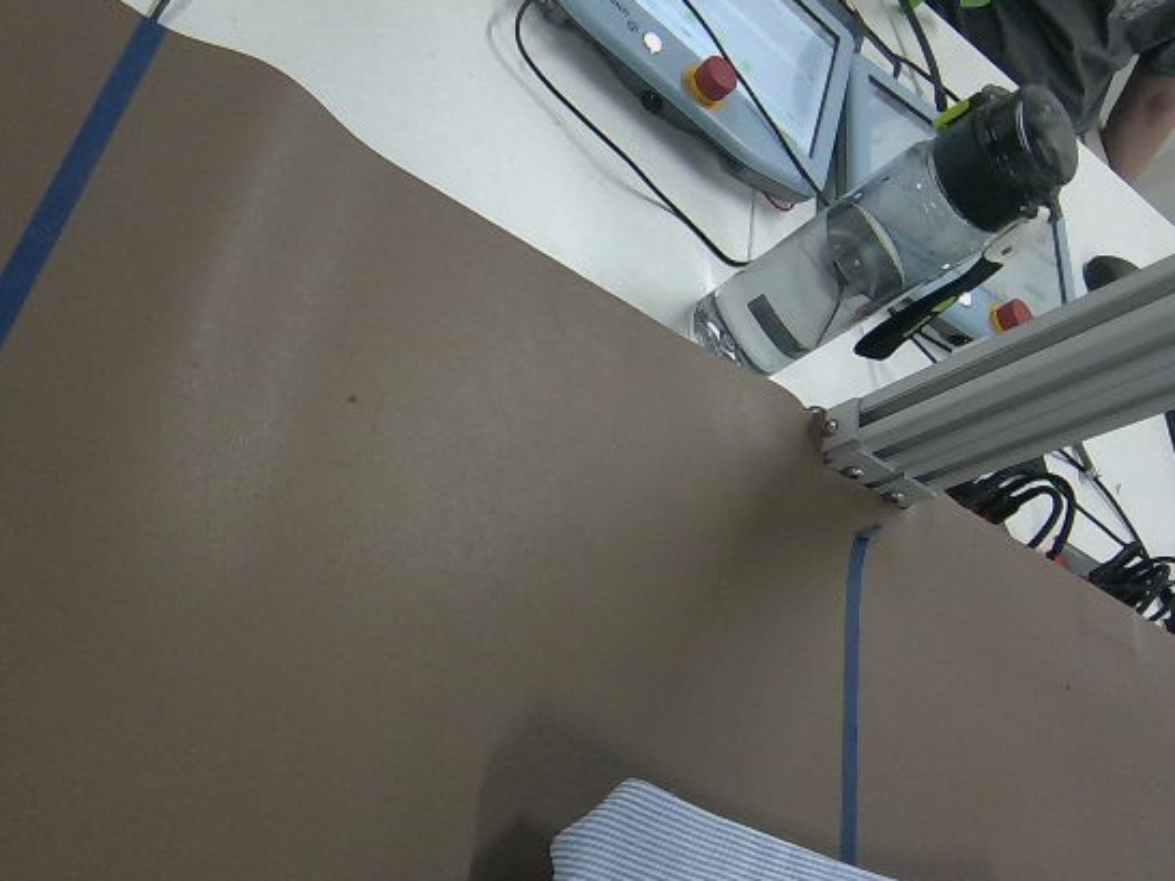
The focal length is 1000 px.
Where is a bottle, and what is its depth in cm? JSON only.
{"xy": [924, 218], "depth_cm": 53.2}
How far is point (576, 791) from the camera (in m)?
0.377
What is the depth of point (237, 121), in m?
0.393
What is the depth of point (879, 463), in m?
0.503
